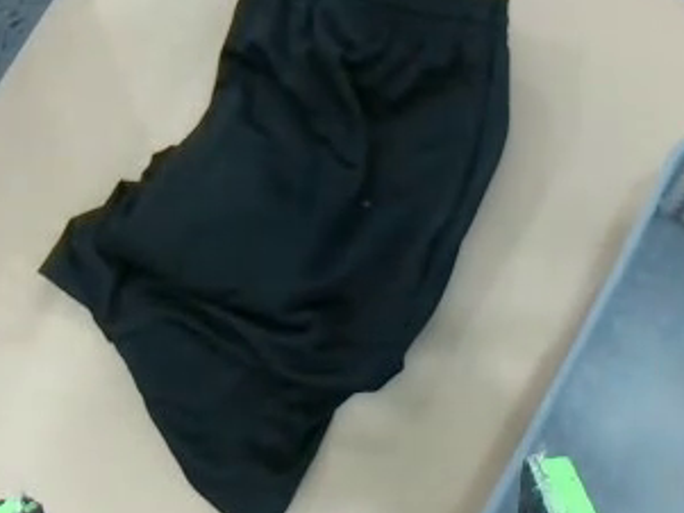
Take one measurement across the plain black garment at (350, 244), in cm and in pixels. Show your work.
True size ~ 19.0 cm
Edge pixels: (196, 129), (435, 307)
Apparent size = sqrt((435 - 196)**2 + (307 - 129)**2) = 298 px
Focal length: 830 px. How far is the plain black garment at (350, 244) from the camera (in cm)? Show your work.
Depth = focal length * true size / apparent size = 830 * 19.0 / 298 = 52.9 cm
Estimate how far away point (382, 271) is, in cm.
50.3
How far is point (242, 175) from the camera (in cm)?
51.1
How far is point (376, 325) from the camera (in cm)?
49.5
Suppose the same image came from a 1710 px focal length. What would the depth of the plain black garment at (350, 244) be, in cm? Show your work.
Depth = focal length * true size / apparent size = 1710 * 19.0 / 298 = 109.0 cm
